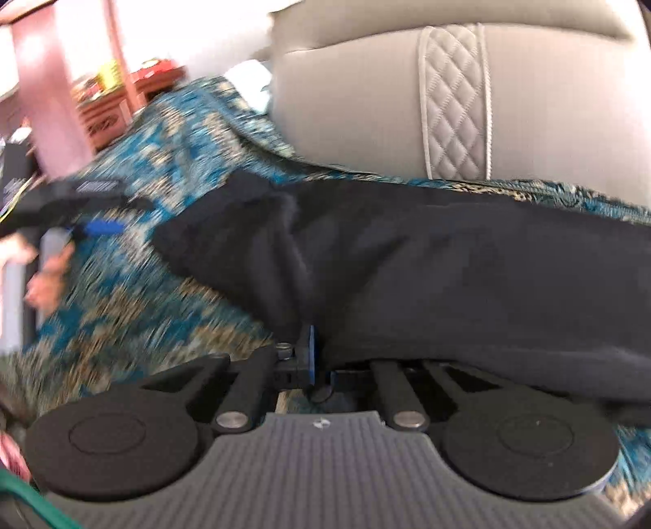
**Question:** How far from the camera would you say the spot at pixel [70, 336] is?
**Answer:** Depth: 25.0 cm.

**Question:** how far away is the spot at pixel [404, 382] from the spot at pixel [547, 131]
**Answer:** Just about 37.0 cm.

**Question:** Estimate depth: the spot at pixel [368, 194].
**Answer:** It's roughly 31.2 cm from the lens.

**Question:** What's the camera depth reading for the spot at pixel [272, 106]?
**Answer:** Roughly 53.2 cm.

**Question:** Depth of the spot at pixel [484, 107] from the viewer?
**Answer:** About 30.3 cm.

**Question:** How far is the spot at pixel [99, 248] from where the picture was taken?
**Answer:** It's 32.9 cm away.

